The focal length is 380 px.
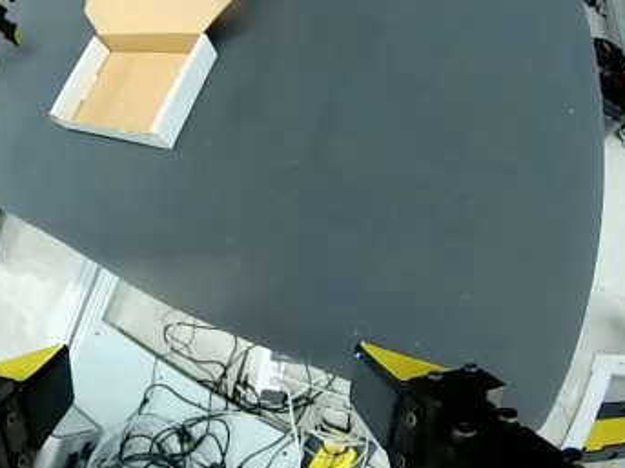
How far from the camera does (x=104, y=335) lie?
3.512ft

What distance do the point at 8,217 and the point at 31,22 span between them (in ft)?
4.07

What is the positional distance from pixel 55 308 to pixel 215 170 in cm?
125.7

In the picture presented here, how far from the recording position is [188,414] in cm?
96.8

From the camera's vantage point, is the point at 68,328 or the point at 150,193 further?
the point at 68,328

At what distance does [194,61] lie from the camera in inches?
15.39

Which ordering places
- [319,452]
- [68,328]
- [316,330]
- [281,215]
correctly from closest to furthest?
[316,330] < [281,215] < [319,452] < [68,328]

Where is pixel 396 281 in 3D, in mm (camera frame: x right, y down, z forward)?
(74, 41, 330)

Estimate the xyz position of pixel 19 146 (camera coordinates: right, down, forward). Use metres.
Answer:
(-0.450, -0.139, 0.460)

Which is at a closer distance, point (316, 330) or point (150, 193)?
point (316, 330)

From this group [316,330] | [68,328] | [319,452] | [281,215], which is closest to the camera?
[316,330]

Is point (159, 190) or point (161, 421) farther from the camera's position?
point (161, 421)

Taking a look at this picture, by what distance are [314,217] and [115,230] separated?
22.2 centimetres

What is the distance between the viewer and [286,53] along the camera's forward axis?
409 millimetres

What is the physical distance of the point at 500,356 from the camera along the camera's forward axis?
11.77 inches

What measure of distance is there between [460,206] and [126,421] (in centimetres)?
111.0

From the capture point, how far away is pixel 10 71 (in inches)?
20.79

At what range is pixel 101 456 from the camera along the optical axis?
905 mm

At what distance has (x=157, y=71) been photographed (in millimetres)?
439

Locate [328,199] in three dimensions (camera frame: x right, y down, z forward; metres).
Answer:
(0.016, -0.032, 0.358)

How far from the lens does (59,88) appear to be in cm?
47.4

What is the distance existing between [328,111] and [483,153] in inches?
6.42

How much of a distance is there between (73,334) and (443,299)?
4.270 ft
